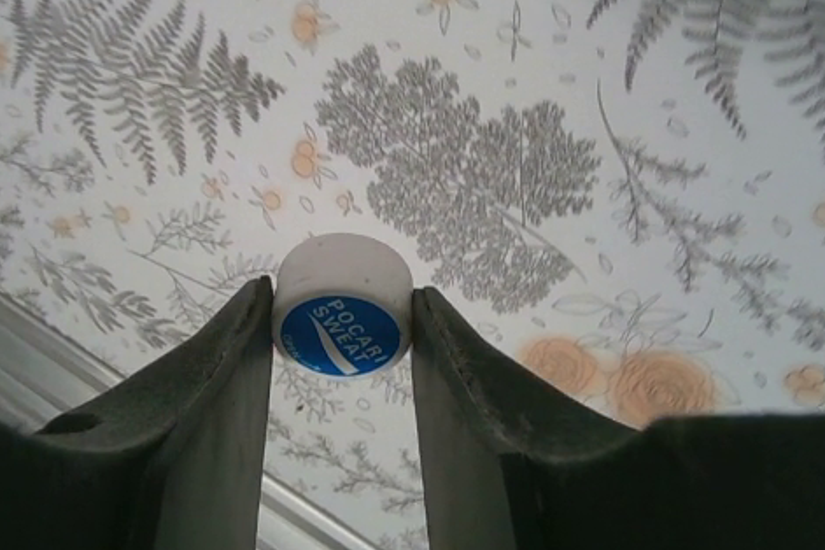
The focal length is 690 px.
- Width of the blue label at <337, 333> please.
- about 2.4 centimeters
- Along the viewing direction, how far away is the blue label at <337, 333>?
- about 13.9 centimeters
